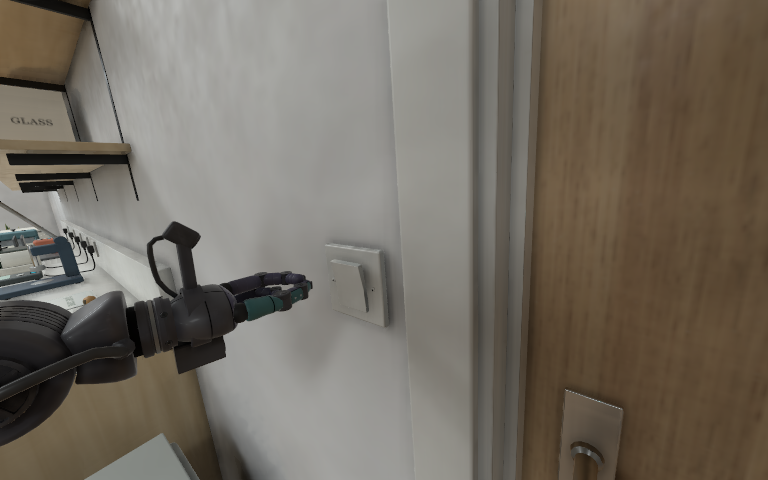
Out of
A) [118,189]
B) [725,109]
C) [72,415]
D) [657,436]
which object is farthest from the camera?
[118,189]

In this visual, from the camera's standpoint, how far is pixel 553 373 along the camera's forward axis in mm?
265

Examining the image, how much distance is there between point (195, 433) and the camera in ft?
2.944

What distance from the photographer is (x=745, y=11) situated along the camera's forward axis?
0.518ft

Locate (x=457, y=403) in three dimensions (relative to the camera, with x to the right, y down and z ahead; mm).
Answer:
(64, 142, 247)

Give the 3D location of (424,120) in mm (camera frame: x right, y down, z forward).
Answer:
(30, -88, 209)

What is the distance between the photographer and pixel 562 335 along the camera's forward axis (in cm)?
25.3

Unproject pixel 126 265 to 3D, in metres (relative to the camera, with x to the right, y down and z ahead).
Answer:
(-0.944, 0.094, 1.039)

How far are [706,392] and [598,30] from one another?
266mm

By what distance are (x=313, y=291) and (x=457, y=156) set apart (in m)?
0.272

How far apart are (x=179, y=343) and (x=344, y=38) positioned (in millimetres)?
292

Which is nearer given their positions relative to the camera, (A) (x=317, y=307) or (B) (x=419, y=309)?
(B) (x=419, y=309)

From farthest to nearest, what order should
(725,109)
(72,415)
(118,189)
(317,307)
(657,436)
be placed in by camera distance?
(118,189), (72,415), (317,307), (657,436), (725,109)

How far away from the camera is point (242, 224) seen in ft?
1.564

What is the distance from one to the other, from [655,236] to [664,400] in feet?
0.423

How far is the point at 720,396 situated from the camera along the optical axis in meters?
0.198

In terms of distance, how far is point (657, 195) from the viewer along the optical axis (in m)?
0.196

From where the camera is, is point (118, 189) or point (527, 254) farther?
point (118, 189)

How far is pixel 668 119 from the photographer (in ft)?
0.606

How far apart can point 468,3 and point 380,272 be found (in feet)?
0.722

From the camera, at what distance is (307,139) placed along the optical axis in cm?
32.8

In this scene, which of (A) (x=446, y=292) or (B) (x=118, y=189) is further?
(B) (x=118, y=189)

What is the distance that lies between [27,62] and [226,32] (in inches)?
52.16
